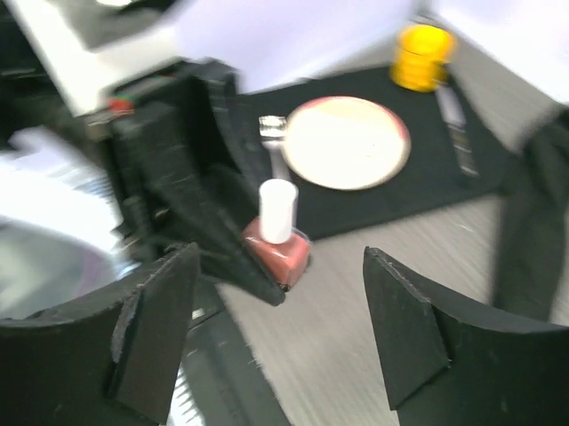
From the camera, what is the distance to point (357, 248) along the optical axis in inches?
21.16

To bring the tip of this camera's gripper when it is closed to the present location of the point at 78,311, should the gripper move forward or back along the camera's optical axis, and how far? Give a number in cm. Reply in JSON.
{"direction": "back", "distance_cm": 7.4}

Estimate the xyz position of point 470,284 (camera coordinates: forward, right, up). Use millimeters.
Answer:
(494, 264, -103)

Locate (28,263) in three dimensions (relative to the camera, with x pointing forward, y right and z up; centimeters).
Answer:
(58.3, -43.5, -8.6)

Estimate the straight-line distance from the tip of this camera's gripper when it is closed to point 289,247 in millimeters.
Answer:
31

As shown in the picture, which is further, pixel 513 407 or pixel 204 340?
pixel 204 340

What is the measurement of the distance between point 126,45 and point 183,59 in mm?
30

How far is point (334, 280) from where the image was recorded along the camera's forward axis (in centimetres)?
51.7

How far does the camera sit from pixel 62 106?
0.186 m

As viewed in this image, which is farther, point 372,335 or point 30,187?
point 372,335

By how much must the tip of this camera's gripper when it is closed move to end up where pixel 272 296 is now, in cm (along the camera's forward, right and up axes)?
(4.3, -0.5, -2.9)

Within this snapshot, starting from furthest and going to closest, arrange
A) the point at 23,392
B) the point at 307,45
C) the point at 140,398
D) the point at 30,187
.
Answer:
the point at 307,45 → the point at 30,187 → the point at 140,398 → the point at 23,392

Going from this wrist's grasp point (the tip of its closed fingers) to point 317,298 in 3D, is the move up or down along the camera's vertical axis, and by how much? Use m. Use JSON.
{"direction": "down", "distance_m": 0.107}

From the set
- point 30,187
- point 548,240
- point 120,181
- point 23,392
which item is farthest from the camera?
point 548,240

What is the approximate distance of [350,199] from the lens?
569 millimetres

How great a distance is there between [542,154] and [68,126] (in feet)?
2.062

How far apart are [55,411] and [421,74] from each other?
0.708 m

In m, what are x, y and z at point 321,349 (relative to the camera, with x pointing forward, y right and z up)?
(0.474, 0.048, -0.187)

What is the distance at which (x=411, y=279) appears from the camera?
0.344 ft

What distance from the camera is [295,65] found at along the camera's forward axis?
74.9 cm

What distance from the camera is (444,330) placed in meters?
0.076

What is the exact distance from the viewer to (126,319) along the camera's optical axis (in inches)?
3.26

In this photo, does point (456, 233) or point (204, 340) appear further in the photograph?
point (456, 233)

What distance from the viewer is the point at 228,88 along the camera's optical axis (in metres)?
0.169

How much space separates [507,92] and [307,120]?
1.256 feet

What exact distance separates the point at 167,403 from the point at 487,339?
3.95 inches

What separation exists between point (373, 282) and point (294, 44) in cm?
68.4
